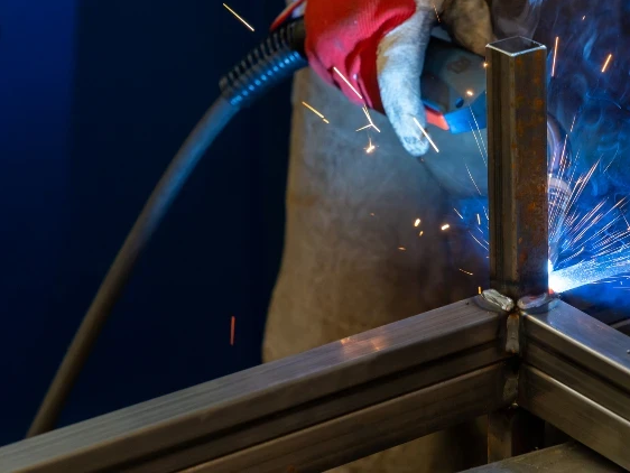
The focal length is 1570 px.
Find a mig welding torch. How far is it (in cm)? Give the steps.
Position in the image: (240, 92)
Edges: (28, 432), (438, 38)
Size in the image = sqrt((438 - 28)^2 + (432 - 38)^2) = 569 px
True size ≈ 48.5 cm
Distance from the camera = focal length * true size / size in the image = 1570 * 48.5 / 569 = 133.8 cm
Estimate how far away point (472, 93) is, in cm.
117.7
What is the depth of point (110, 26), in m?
1.649
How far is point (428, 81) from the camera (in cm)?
123.1
